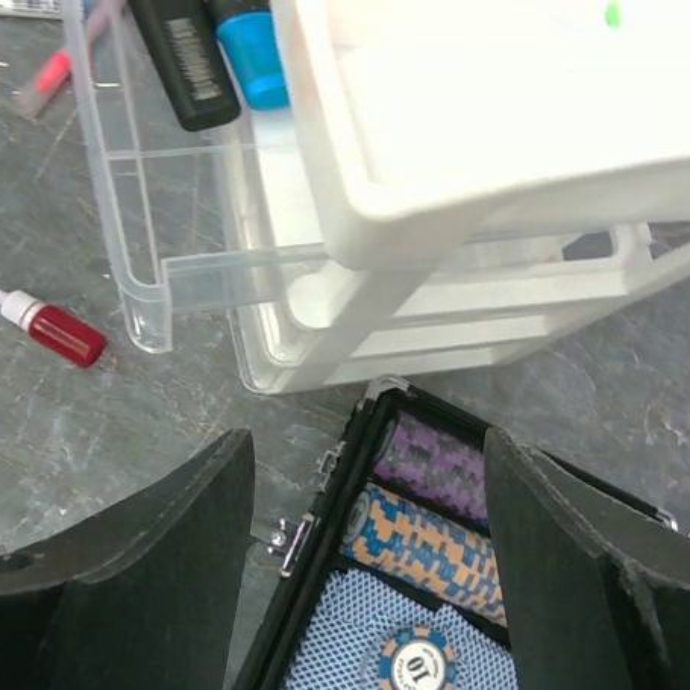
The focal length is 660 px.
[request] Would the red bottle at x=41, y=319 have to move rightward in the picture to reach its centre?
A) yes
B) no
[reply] A) yes
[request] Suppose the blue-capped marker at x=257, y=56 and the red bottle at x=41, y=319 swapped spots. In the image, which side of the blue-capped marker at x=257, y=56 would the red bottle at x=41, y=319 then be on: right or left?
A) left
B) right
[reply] B) right
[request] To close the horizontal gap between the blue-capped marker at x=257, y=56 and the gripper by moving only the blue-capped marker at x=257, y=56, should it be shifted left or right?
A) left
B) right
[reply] B) right
